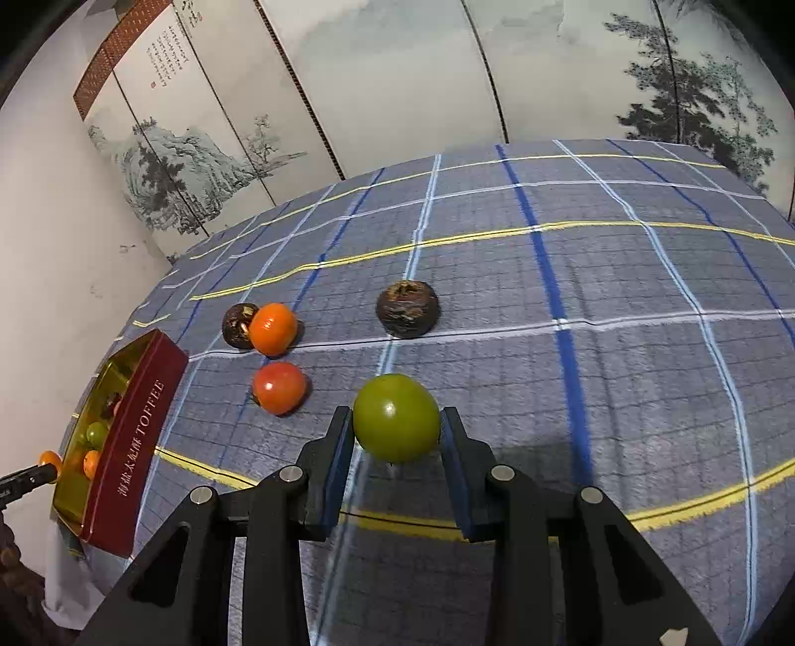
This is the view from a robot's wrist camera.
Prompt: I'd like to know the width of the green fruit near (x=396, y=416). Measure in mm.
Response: Approximately 33 mm.

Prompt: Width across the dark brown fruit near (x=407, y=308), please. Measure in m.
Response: Approximately 0.037 m.

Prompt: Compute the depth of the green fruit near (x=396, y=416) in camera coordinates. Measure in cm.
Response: Approximately 10.8 cm.

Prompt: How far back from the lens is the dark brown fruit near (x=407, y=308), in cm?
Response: Approximately 18.0 cm.

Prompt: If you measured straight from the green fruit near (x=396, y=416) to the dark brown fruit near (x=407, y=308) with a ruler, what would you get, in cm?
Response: Approximately 8.6 cm.

